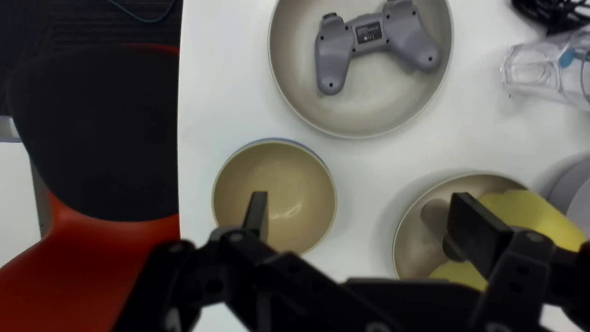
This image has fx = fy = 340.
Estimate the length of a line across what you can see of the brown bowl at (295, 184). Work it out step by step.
True size ≈ 14.7 cm
Opposite edges: (220, 170), (335, 215)
Size in pixels = √((335 − 220)² + (215 − 170)²) = 123 px
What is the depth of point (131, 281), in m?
0.735
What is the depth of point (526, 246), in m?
0.111
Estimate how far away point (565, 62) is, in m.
0.338
